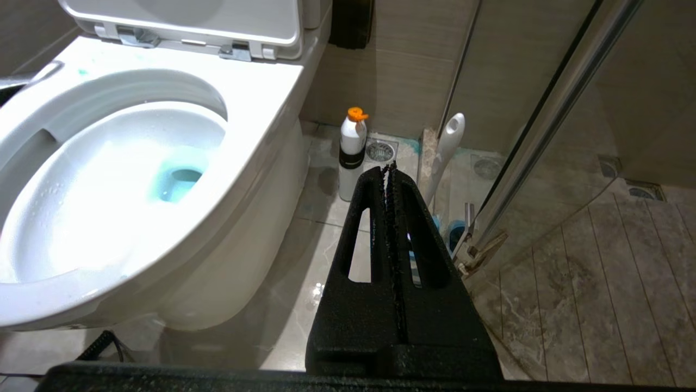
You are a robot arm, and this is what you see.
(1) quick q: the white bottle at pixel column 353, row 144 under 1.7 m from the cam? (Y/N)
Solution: Y
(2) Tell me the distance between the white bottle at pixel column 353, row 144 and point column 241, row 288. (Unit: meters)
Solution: 0.378 m
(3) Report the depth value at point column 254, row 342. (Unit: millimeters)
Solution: 692 mm
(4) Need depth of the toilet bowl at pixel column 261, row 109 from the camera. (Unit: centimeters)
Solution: 51.9 cm
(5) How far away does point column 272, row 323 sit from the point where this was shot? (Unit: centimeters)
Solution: 71.7 cm
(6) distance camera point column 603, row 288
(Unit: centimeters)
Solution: 78.9 cm
